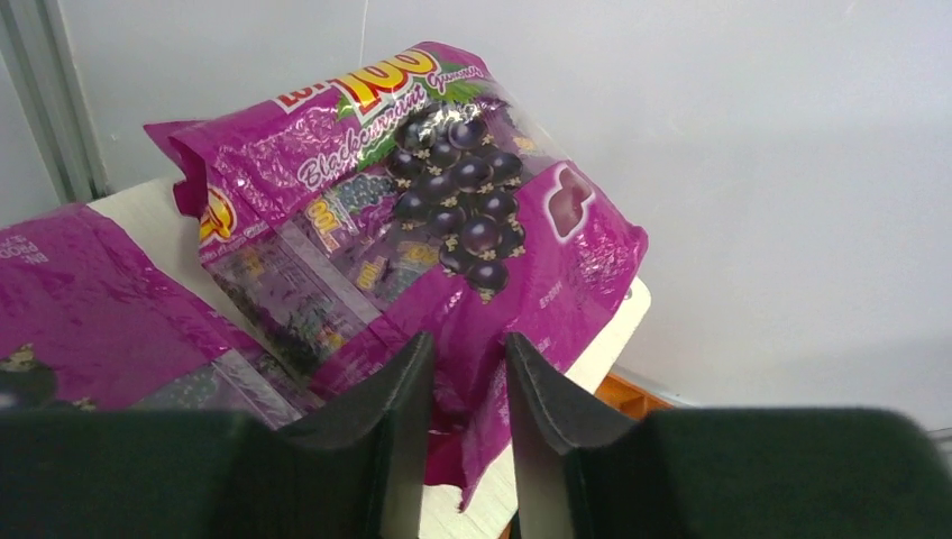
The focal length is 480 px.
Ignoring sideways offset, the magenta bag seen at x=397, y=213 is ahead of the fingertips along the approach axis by 42 mm.
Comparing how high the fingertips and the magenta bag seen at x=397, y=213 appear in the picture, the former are lower.
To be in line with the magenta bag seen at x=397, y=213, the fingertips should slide 26 mm left.
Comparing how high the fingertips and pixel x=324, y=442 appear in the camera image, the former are higher.
